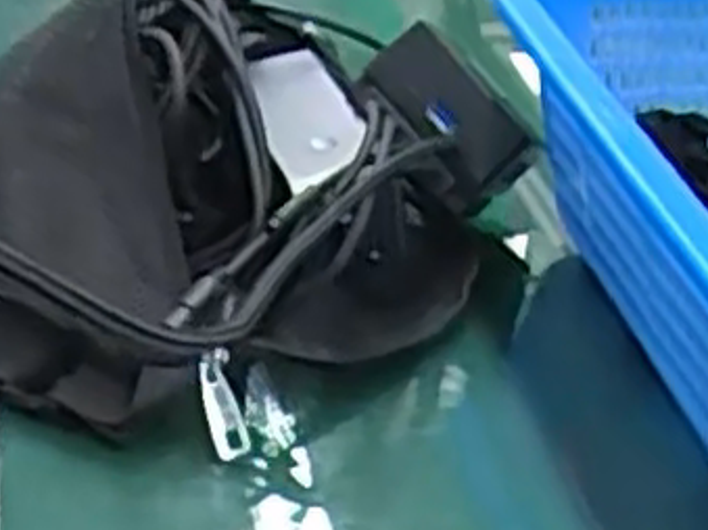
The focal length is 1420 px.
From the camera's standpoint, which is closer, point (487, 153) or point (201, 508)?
point (201, 508)

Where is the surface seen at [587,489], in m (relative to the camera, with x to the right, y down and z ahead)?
(0.092, 0.088, 0.557)

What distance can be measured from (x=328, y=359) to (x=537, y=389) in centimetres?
9.9

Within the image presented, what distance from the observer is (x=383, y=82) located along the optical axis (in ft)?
2.05

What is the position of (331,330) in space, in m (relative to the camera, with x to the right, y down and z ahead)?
(-0.009, 0.026, 0.575)

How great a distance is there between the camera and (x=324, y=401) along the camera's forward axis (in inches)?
22.55

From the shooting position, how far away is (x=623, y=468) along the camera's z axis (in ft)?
1.83

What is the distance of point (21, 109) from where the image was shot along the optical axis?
23.45 inches

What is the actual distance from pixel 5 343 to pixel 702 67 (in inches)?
13.20

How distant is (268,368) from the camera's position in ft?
1.84

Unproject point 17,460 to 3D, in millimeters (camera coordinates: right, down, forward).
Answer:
(-124, 72, 537)

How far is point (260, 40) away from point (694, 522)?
31.7 centimetres

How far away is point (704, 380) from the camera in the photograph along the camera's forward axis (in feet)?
1.67

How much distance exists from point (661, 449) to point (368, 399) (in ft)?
0.39

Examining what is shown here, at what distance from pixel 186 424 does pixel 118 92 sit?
0.15 metres

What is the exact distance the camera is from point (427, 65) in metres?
0.61

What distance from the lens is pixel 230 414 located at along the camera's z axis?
535mm

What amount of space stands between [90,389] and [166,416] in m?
0.03

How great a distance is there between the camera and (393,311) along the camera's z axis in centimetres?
59.8
